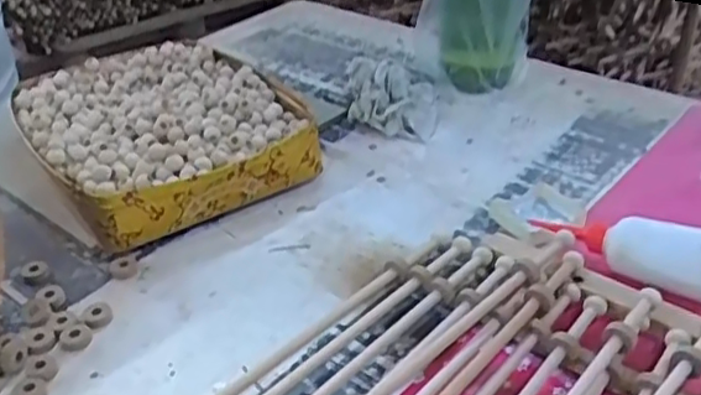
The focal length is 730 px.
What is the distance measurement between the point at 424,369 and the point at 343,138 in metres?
0.42

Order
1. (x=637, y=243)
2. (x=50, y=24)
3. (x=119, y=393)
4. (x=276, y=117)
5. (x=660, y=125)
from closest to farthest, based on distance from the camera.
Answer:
1. (x=119, y=393)
2. (x=637, y=243)
3. (x=276, y=117)
4. (x=660, y=125)
5. (x=50, y=24)

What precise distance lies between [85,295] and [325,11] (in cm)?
75.6

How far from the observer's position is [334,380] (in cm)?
58.4

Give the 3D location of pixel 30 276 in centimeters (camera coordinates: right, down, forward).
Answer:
(-31.2, 7.7, 70.7)

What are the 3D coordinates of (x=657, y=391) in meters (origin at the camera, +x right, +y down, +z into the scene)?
(0.223, 0.141, 0.531)

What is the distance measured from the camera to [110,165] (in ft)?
2.50

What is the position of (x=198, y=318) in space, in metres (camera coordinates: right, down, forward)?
(-0.137, 0.109, 0.655)

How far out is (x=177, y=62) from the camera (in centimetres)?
99.0

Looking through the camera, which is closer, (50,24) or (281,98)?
(281,98)

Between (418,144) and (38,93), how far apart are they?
0.47m

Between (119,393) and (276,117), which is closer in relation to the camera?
(119,393)

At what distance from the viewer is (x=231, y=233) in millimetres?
766

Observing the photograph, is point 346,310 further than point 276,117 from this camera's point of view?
No

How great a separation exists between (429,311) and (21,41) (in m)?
2.29

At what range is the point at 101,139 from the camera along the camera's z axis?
807mm

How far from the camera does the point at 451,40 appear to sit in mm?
1048

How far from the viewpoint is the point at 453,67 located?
3.397ft

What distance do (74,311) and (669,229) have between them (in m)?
0.54

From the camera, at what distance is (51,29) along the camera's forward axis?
2.50 meters

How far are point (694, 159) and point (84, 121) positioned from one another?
0.71 m

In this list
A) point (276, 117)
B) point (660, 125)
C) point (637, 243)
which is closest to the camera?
point (637, 243)

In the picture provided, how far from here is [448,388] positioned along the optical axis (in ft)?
1.85
